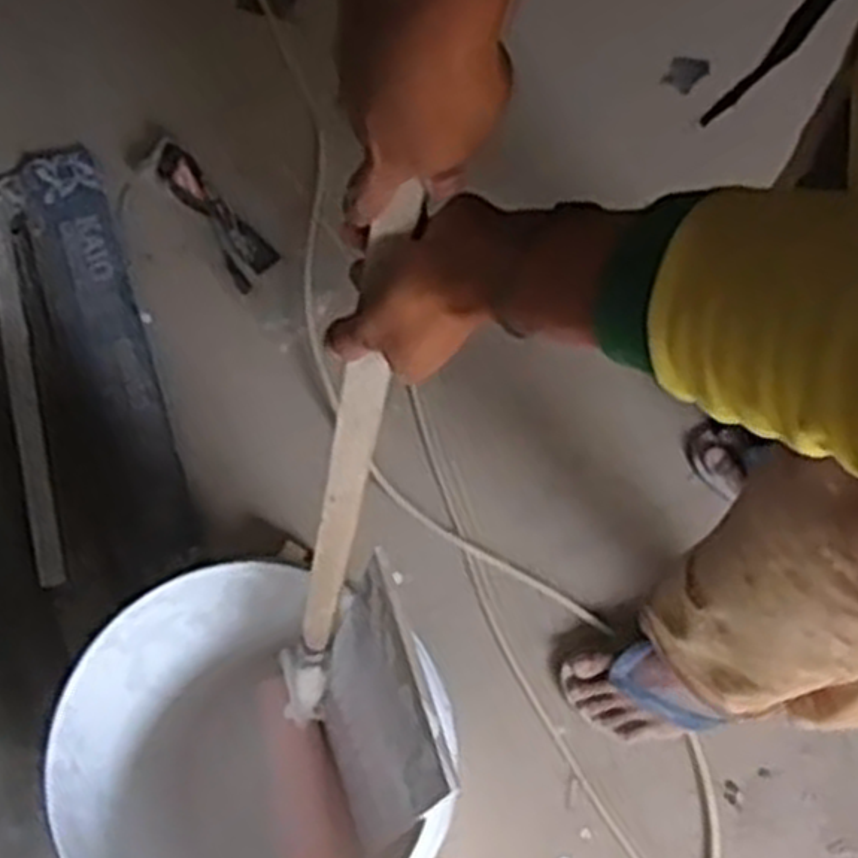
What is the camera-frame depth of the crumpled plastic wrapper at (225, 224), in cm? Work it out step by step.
Opposite edges: (156, 147), (265, 275)
True span across the line of sight ≈ 19.9 cm
Span in pixels = √((265 − 156)² + (275 − 147)²) = 168 px
Focal length ≈ 1200 px
Depth = focal length × true span / span in pixels = 1200 × 19.9 / 168 = 142.1 cm
